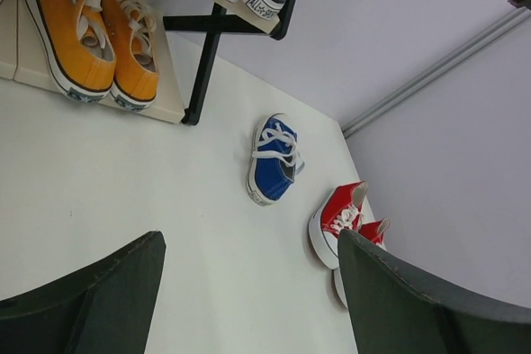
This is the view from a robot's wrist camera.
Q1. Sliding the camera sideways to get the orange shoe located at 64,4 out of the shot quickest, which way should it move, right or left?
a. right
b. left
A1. a. right

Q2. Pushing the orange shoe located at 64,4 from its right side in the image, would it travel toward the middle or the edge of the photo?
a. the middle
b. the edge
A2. b. the edge

